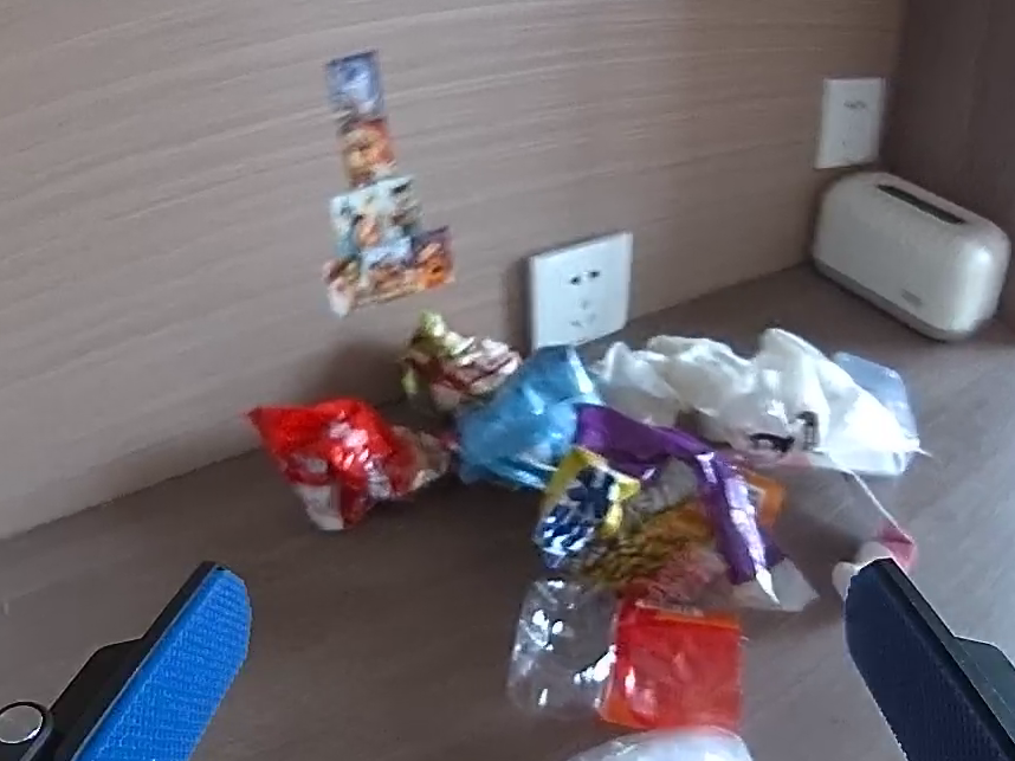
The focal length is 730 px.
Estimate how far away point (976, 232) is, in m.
0.50
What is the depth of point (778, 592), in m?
0.32
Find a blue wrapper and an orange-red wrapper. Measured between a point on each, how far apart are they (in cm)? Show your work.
Blue wrapper: at (522, 417), depth ≈ 35.8 cm
Orange-red wrapper: at (676, 665), depth ≈ 28.4 cm
Difference in the image plane ≈ 12.0 cm
Depth difference = 35.8 - 28.4 = 7.4 cm
Total distance = √(difference in the image plane² + depth difference²) = √(12.0² + 7.4²) = 14.1 cm
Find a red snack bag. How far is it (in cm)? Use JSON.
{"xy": [338, 458], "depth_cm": 34.6}
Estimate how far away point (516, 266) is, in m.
0.46
